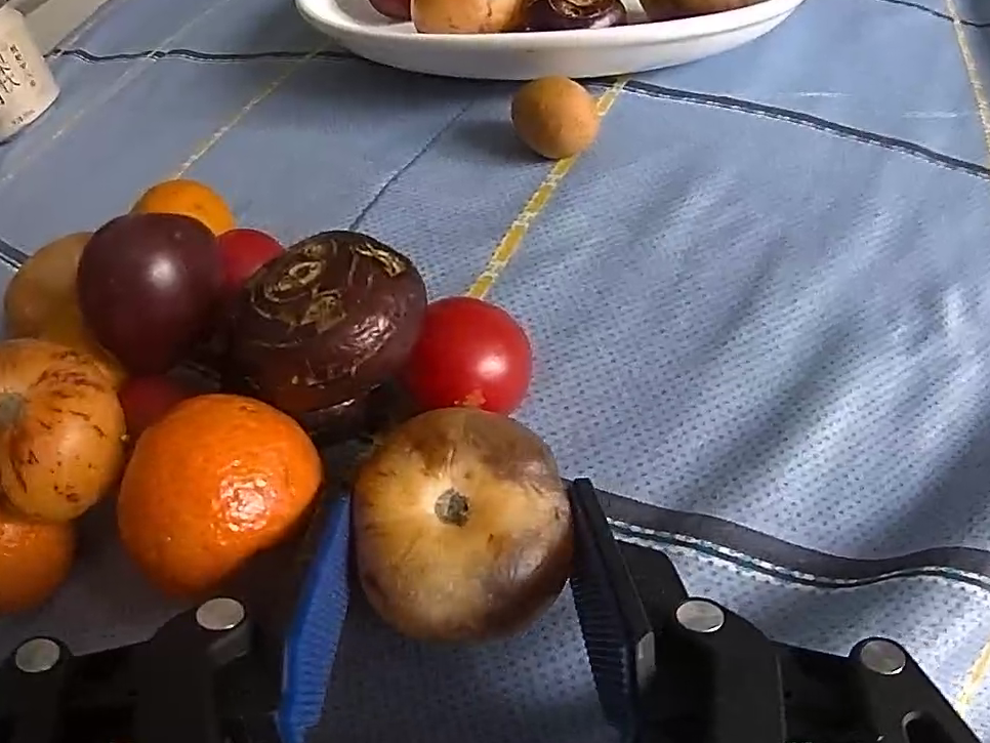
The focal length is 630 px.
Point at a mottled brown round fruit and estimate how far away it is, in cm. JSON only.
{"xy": [325, 320], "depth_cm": 11.6}
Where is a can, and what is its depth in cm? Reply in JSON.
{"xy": [0, 71], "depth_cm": 30.4}
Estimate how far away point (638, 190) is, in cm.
18.9
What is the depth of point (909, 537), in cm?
10.7
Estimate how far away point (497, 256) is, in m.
0.181
